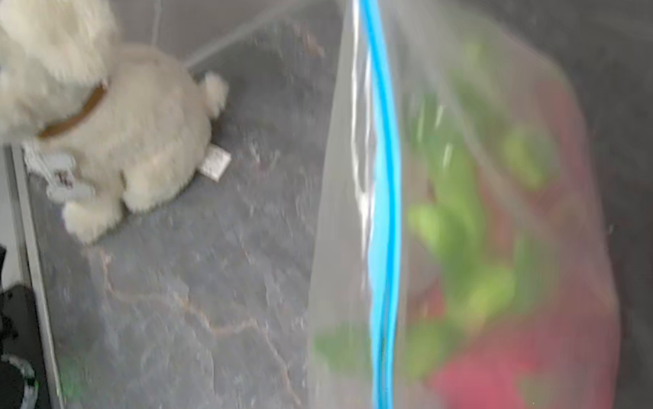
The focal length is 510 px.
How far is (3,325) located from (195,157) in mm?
213

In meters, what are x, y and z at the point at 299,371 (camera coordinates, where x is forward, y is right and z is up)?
(0.378, -0.020, -0.118)

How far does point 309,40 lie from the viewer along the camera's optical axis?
527 mm

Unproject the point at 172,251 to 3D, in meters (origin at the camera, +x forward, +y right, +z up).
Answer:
(0.461, -0.133, -0.040)

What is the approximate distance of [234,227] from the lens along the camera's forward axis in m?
0.453

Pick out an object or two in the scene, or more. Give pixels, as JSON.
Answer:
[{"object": "dragon fruit", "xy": [498, 386]}]

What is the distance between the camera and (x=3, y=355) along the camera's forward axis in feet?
1.448

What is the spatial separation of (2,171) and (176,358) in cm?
30.1

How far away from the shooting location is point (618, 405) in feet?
1.007

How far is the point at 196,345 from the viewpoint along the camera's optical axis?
1.355ft

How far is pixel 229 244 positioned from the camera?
44.7cm

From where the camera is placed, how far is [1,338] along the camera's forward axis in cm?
45.9

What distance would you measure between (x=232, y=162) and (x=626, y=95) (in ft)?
1.111

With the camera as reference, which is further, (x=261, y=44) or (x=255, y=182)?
(x=261, y=44)

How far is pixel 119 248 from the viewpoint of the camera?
479 millimetres

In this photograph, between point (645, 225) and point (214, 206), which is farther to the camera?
point (214, 206)

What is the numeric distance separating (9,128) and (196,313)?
17.7cm
